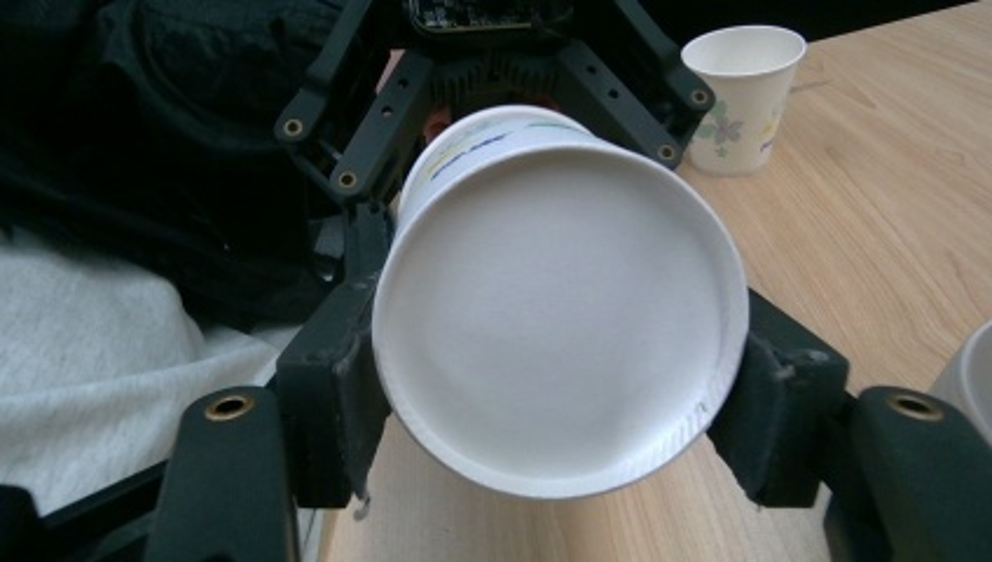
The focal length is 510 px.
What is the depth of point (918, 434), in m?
0.061
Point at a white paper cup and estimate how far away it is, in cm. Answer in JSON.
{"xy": [560, 314], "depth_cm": 7.8}
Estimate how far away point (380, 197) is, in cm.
14.9
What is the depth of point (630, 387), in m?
0.079
